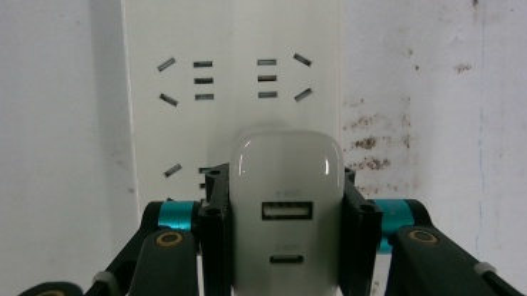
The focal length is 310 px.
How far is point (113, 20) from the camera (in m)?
0.146
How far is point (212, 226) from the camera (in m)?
0.076
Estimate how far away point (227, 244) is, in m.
0.081
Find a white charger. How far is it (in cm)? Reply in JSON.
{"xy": [288, 162], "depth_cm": 8.2}
